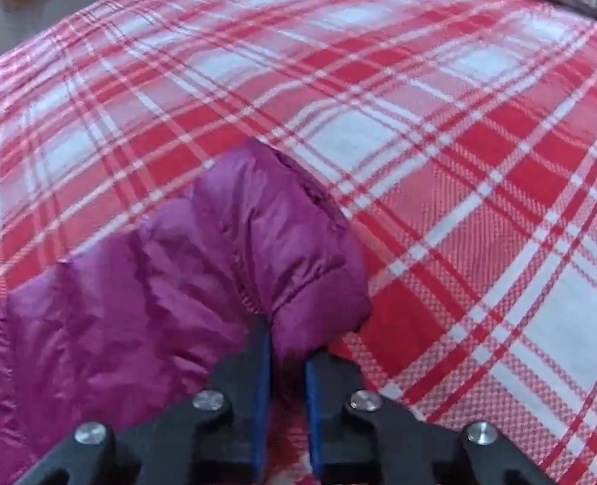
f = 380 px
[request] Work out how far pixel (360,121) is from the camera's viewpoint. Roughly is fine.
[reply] about 29 cm
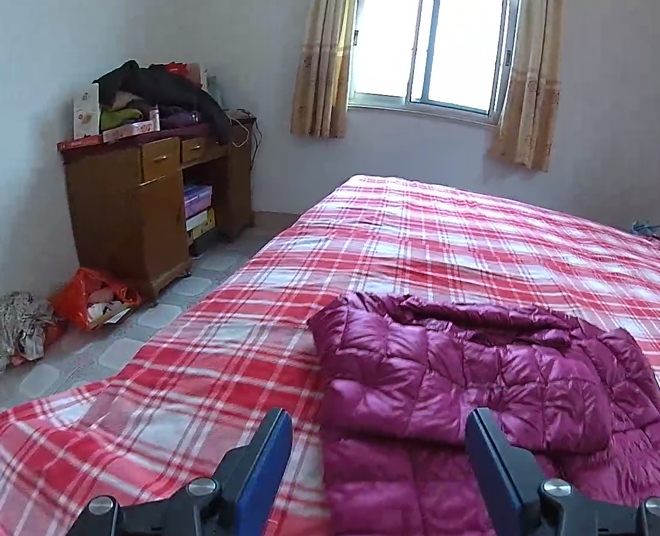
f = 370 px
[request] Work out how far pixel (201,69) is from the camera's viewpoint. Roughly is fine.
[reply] about 207 cm
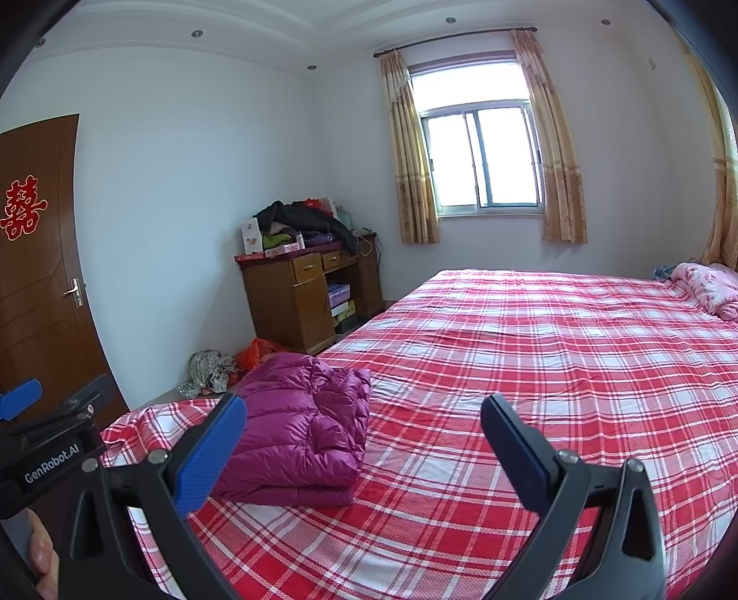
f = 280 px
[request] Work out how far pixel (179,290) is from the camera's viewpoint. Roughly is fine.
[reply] about 170 cm
